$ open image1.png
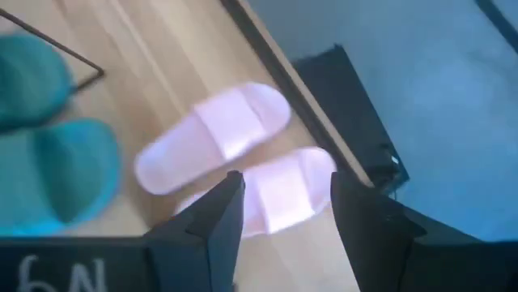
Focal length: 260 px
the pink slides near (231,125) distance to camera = 39.7 cm.
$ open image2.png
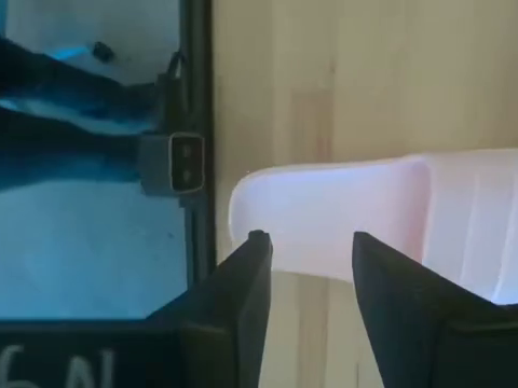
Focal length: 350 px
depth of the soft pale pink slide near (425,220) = 24.2 cm.
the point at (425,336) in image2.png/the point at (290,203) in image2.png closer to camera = The point at (425,336) in image2.png.
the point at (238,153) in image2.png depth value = 27.9 cm.
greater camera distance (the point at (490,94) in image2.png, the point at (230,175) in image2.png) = The point at (230,175) in image2.png.
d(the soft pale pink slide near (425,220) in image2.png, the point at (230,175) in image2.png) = 15.1 cm.
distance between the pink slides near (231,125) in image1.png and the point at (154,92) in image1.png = 14.9 cm.
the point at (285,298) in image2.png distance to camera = 28.6 cm.
